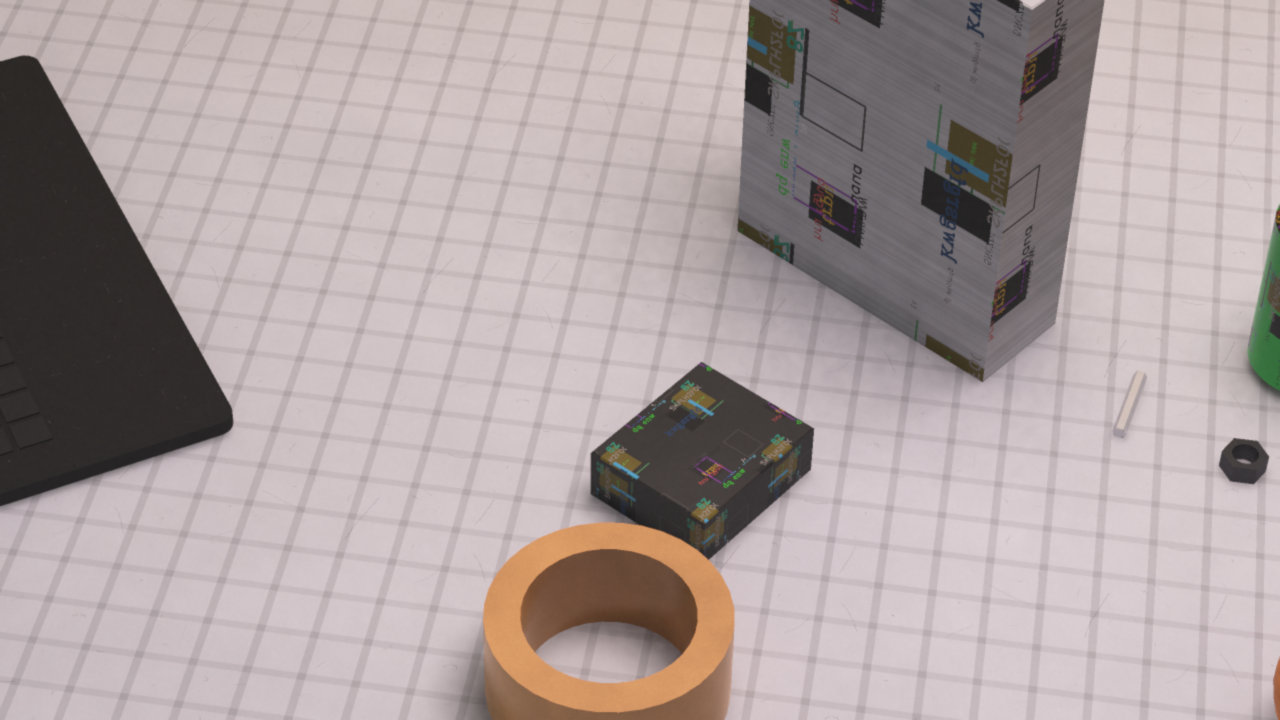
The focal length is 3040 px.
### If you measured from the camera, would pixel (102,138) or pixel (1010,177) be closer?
pixel (1010,177)

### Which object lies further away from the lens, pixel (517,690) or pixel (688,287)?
pixel (688,287)

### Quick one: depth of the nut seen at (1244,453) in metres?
about 1.44 metres

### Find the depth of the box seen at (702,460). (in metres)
about 1.39 metres

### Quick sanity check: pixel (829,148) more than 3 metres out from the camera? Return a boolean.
false

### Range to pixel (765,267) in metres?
about 1.53 metres

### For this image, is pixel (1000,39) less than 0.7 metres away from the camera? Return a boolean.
false

